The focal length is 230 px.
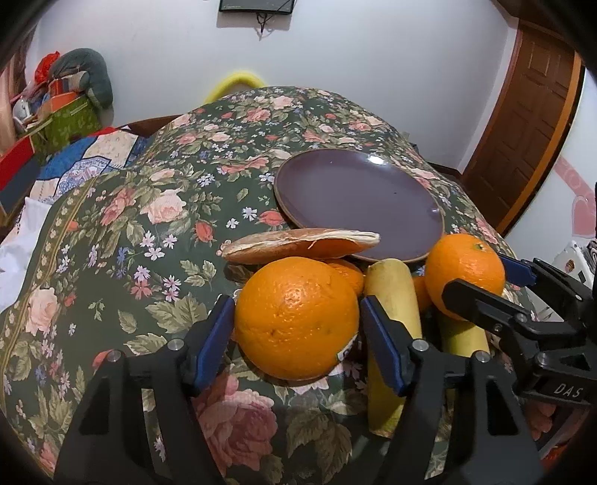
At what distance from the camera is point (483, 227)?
295 millimetres

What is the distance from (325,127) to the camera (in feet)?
1.553

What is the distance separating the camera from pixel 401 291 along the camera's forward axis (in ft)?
0.417

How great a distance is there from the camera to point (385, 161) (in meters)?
0.295

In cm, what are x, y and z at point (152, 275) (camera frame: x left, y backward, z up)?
(10.1, -13.2, -2.4)

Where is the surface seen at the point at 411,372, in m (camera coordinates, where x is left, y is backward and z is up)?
(-0.038, -0.062, -0.045)

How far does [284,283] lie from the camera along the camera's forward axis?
3.94 inches

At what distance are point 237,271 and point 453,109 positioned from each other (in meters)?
2.149

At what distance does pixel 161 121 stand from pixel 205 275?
2.647ft

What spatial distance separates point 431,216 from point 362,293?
0.155 m

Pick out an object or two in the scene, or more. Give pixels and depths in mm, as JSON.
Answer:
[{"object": "big orange", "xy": [297, 317], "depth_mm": 93}, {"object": "purple plate", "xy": [357, 202], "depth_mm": 249}, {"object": "floral cloth", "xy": [149, 208], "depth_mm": 174}, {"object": "flowery cloth", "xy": [130, 231], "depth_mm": 152}]

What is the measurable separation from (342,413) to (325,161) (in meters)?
0.275

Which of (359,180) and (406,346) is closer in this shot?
(406,346)

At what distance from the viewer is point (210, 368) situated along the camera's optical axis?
2.75 inches

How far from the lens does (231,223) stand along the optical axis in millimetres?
191

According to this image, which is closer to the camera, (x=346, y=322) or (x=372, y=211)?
(x=346, y=322)

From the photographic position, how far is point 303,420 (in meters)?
0.094
